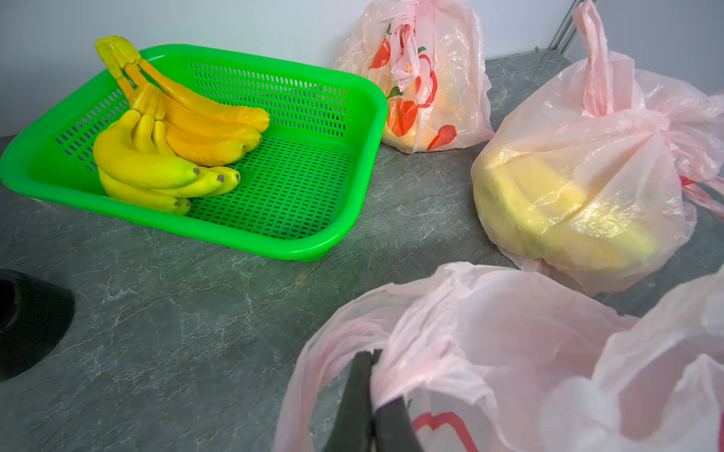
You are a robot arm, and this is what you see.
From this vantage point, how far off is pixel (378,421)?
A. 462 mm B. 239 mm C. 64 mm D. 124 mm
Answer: C
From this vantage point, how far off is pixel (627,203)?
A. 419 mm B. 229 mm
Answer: B
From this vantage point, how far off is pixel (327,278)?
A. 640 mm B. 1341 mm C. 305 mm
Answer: C
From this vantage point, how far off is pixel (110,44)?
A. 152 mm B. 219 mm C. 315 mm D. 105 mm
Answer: C
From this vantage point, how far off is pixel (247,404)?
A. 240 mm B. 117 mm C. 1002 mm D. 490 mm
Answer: A
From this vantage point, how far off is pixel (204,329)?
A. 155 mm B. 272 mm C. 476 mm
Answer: B
